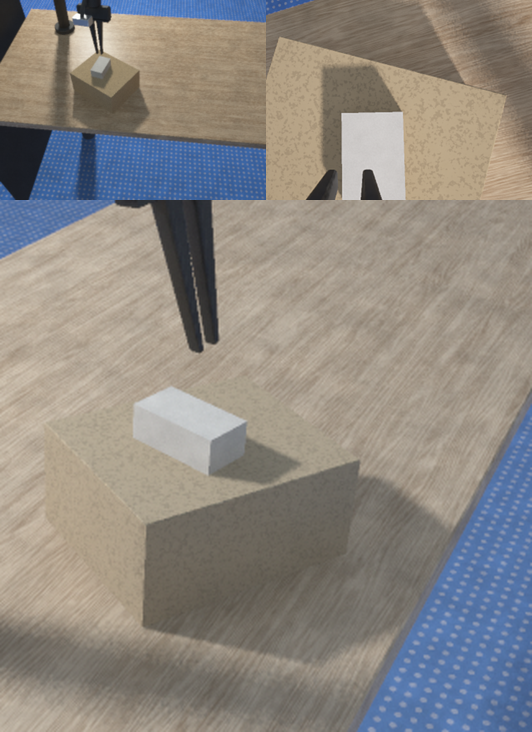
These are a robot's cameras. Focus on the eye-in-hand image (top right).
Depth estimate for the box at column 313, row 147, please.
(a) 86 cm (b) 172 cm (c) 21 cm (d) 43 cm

c

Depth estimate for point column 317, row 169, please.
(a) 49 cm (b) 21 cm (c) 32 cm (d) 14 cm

b

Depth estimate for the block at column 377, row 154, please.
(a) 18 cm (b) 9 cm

a

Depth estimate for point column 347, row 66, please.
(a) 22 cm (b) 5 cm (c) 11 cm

a

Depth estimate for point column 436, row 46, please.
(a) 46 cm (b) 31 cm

b

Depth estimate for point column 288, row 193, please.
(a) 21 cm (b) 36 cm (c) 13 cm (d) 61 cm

a

